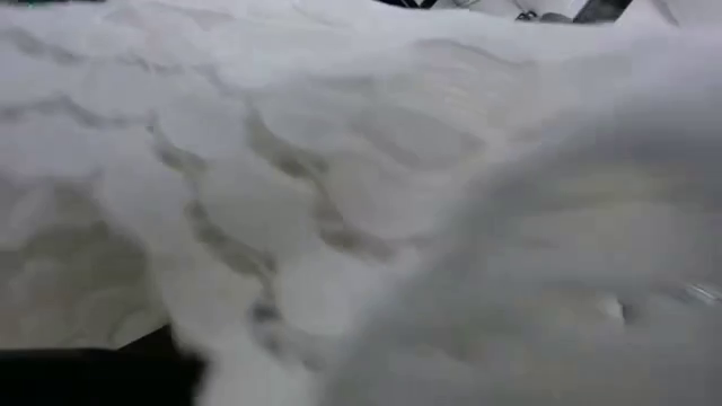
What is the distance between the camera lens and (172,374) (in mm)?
51

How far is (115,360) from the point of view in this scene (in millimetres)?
41
